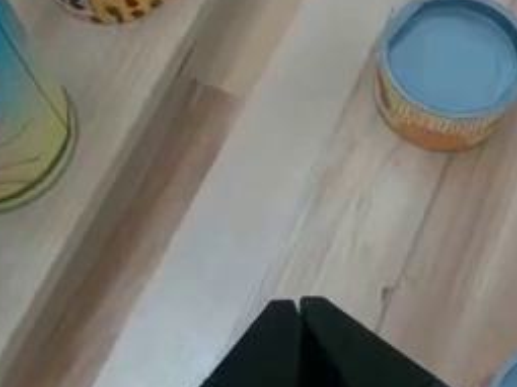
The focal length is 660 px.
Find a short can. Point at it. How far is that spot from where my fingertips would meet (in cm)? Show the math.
Where the fingertips would meet: pixel (295, 329), depth ≈ 11.0 cm
Short can: pixel (457, 53), depth ≈ 29.1 cm
Forward = object depth - fingertip depth = 29.1 - 11.0 = 18.1 cm
Right of the fingertips ≈ 8.9 cm
Down from the fingertips ≈ -9.0 cm
Distance = √(forward² + right² + down²) = √(18.1² + 8.9² + (-9.0)²) = 22.1 cm
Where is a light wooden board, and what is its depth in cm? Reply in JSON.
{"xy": [1, 256], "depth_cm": 25.5}
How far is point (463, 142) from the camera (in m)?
0.299
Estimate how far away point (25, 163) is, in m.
0.242
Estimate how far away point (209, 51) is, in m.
0.335
